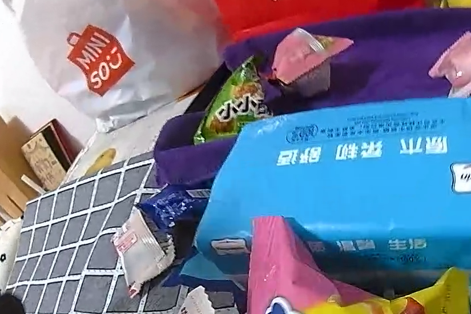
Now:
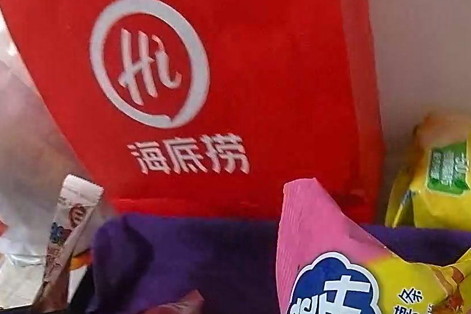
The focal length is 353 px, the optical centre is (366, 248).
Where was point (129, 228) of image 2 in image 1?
[252, 44]
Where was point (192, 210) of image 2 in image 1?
[307, 21]
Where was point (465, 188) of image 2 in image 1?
out of view
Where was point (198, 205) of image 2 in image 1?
[313, 15]
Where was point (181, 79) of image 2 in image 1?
out of view
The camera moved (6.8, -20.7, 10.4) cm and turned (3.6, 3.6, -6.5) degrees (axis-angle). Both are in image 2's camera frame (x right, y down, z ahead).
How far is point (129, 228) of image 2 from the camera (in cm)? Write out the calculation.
Match in image 1: (252, 44)
Lens distortion: too large to triangulate
Estimated depth: about 23.8 cm
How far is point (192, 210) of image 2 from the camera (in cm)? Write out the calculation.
Match in image 1: (307, 21)
Lens distortion: too large to triangulate
Estimated depth: about 23.1 cm
